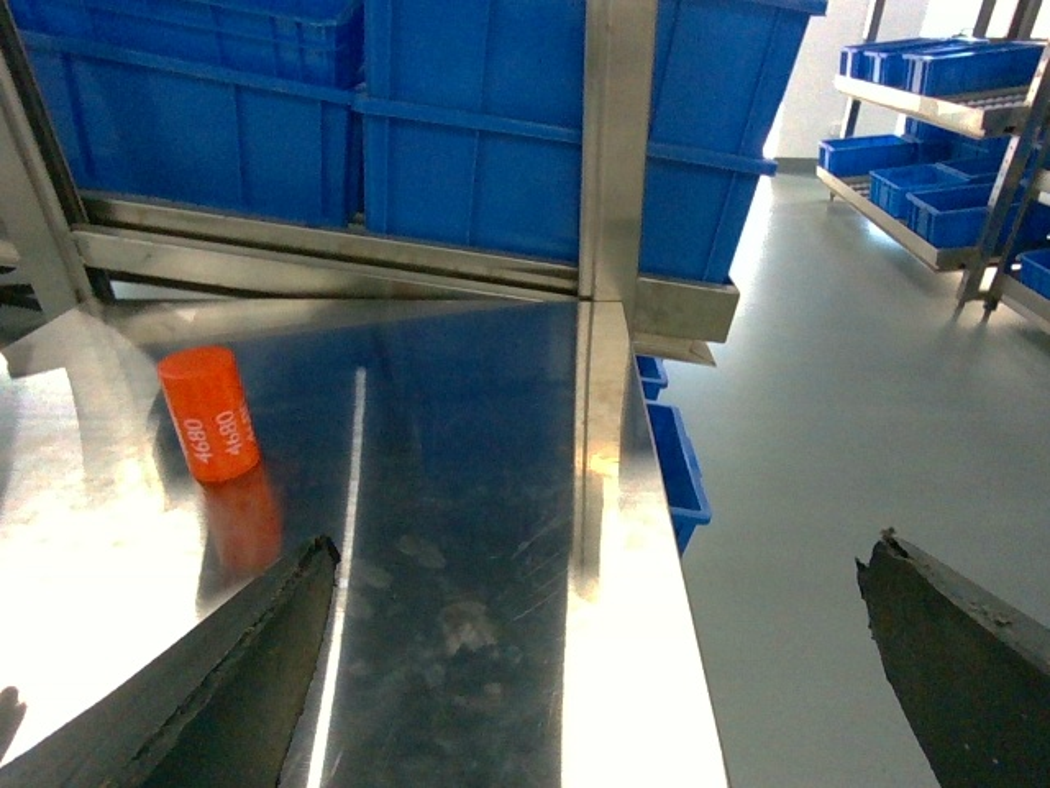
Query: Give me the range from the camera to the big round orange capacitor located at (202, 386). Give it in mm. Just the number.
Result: 422
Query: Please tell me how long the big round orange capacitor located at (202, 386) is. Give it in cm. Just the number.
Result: 9.3
